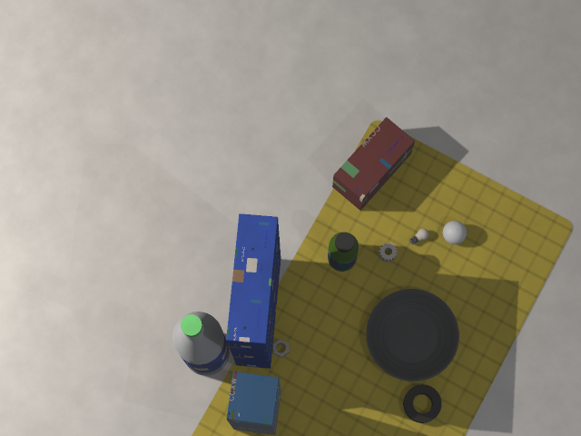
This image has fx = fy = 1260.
Please report the distance between the lens and the box at <373, 163>.
1) 1.24 m 2) 2.07 m 3) 3.46 m 4) 5.79 m
2

i need the depth for the bottle at <342, 252>
1) 0.99 m 2) 2.00 m 3) 0.24 m 4) 0.49 m
2

Tell me how far into the scene the spot at <287, 191> sits, measured from the camera.
1) 1.12 m 2) 2.14 m
2

